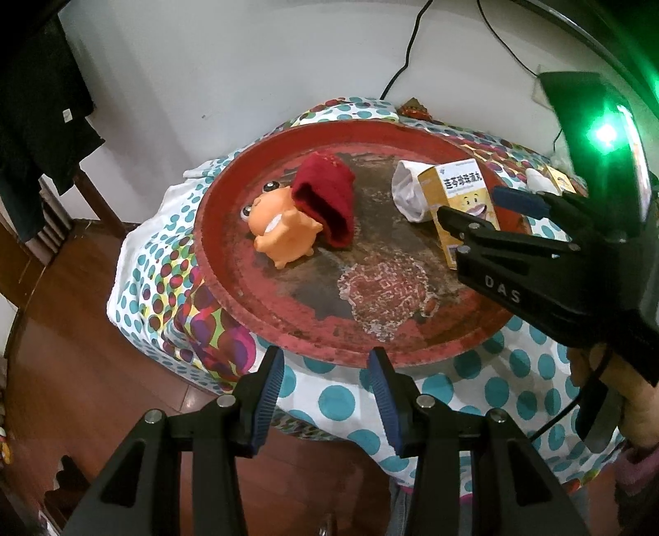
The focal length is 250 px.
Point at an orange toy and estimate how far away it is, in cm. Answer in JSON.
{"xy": [284, 231], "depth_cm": 17.9}
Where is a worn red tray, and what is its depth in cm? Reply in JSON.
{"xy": [394, 274], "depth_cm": 20.5}
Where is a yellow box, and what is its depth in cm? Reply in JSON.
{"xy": [456, 185], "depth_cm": 16.9}
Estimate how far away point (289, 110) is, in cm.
45.6
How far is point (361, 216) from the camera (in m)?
0.243
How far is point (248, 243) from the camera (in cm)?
23.3
